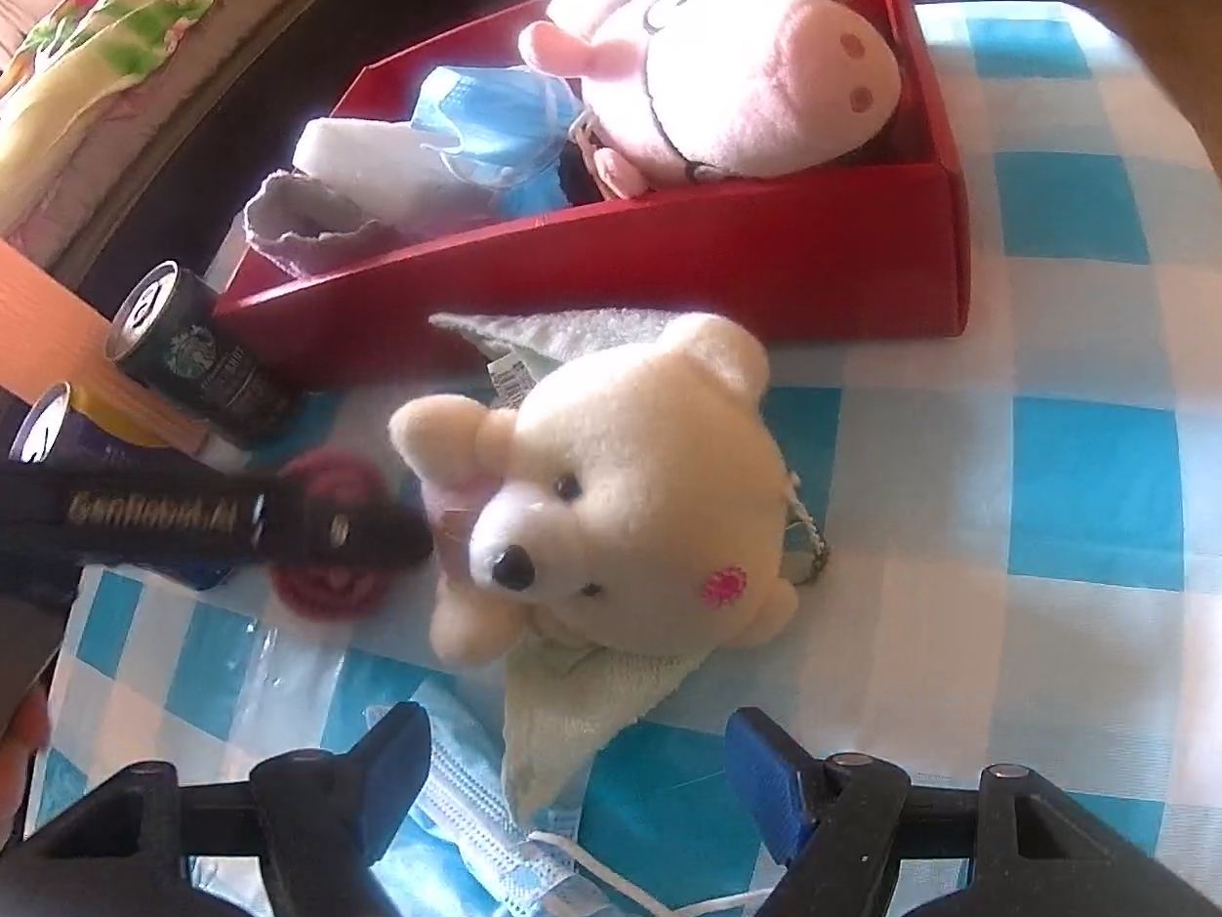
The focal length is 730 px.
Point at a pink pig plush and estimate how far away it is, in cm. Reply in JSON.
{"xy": [708, 77], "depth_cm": 13.8}
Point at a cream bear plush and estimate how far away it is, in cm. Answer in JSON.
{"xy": [621, 510], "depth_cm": 16.0}
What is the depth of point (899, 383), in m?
0.205
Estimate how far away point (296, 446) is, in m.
0.323
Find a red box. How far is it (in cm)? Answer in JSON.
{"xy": [854, 249], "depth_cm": 17.5}
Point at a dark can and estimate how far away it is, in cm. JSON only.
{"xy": [166, 342], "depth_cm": 26.4}
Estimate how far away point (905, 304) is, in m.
0.191
